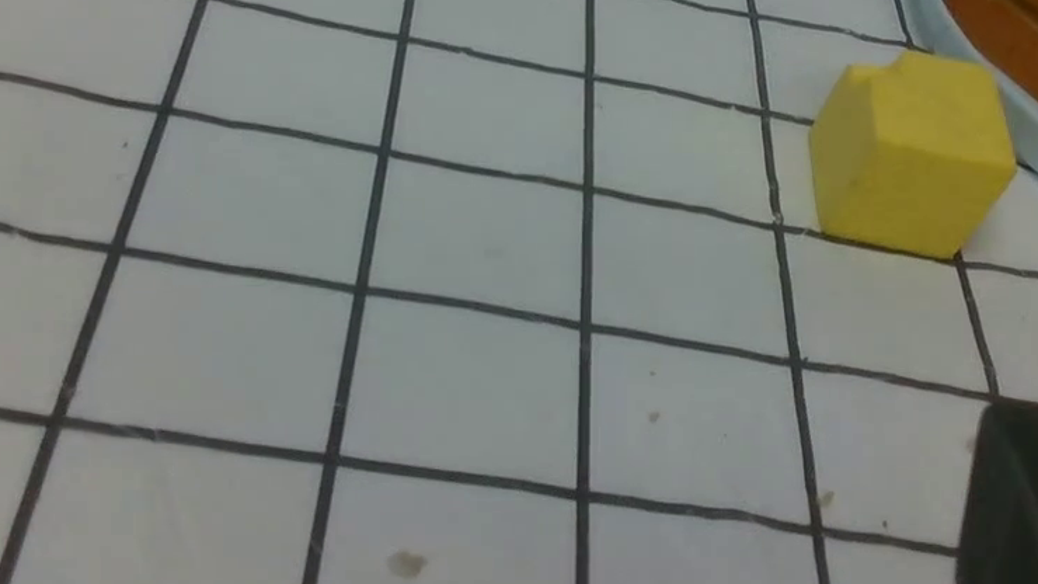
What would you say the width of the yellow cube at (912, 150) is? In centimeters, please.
5.3 centimeters
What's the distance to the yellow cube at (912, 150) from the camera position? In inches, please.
11.1 inches
